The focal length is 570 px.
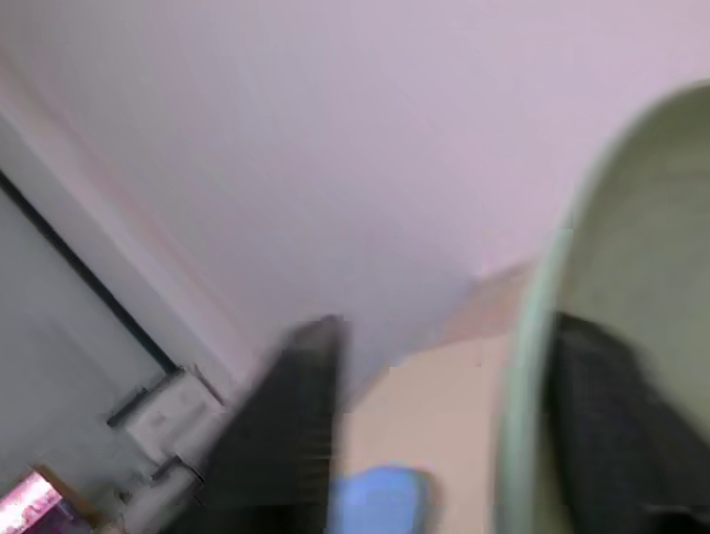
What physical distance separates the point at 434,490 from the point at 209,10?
0.792 meters

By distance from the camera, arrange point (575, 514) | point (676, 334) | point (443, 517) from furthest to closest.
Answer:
1. point (443, 517)
2. point (676, 334)
3. point (575, 514)

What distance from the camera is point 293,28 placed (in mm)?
841

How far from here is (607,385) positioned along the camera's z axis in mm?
73

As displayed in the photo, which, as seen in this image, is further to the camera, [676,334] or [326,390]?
[676,334]

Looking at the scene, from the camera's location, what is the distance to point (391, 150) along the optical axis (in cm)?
84.9

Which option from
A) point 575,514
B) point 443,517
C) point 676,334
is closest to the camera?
point 575,514

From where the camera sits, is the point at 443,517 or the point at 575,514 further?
the point at 443,517

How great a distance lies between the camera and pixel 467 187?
0.807m

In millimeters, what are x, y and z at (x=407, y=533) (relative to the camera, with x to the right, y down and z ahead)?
(40, 201, 417)

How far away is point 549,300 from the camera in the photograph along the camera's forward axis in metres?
0.088

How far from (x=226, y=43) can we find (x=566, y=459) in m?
0.962

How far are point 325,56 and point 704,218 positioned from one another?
76.6cm

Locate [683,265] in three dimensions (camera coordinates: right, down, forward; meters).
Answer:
(0.079, 0.000, 0.132)

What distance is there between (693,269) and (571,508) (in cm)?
9.0

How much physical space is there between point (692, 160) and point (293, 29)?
79.2cm

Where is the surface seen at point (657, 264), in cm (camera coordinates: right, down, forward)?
(7.0, -0.1, 12.9)

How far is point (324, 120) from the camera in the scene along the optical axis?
89.3 centimetres

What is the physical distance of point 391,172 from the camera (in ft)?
2.855

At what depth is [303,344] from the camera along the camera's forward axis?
0.082m

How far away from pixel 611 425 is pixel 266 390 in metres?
0.044

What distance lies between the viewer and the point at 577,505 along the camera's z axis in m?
0.067
